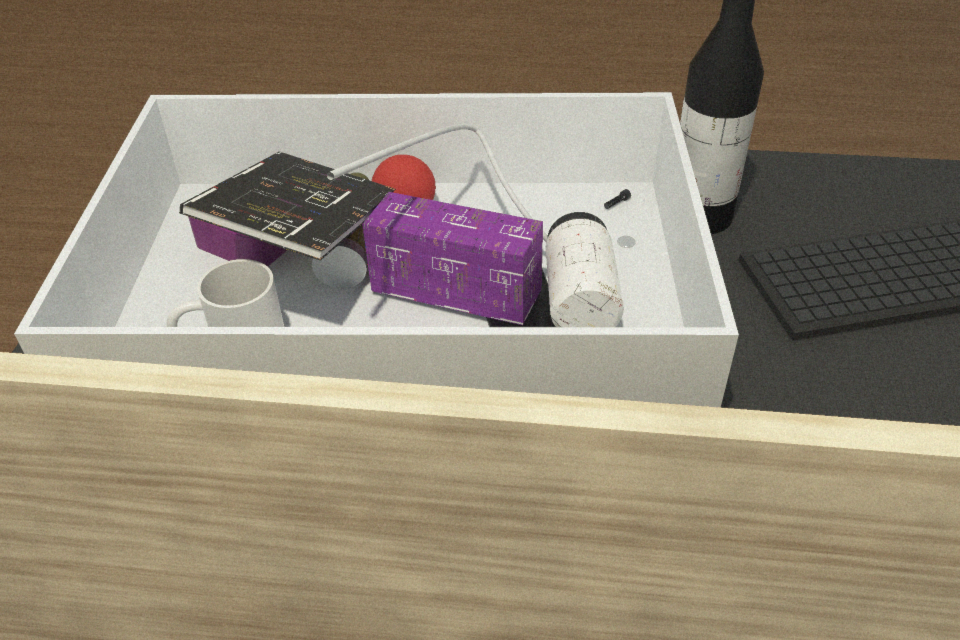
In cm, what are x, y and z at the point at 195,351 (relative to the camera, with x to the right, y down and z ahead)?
(-24.0, 2.7, 76.4)

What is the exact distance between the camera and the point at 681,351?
2.475 ft

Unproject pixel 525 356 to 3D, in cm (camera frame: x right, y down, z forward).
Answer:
(3.8, 3.1, 76.2)

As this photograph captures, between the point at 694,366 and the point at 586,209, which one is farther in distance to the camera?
the point at 586,209

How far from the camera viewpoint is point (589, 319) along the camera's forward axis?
2.801ft

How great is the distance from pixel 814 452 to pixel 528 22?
9.913ft

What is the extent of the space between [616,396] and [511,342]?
114 millimetres

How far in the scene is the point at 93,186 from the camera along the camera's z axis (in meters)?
2.521

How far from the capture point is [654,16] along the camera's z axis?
3263mm

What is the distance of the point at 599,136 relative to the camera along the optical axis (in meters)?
1.064

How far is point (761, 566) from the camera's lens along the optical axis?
511 mm

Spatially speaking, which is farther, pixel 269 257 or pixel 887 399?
pixel 269 257

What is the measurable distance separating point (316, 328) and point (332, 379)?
0.286 meters

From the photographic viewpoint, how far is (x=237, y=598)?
0.608 m

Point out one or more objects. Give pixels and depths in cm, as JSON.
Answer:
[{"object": "box", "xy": [455, 256], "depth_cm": 88.2}, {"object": "jar", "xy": [582, 273], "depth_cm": 84.4}]

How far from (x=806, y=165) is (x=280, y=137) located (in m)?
0.650

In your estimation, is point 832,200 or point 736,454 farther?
point 832,200

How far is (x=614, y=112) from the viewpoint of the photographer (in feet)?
3.419
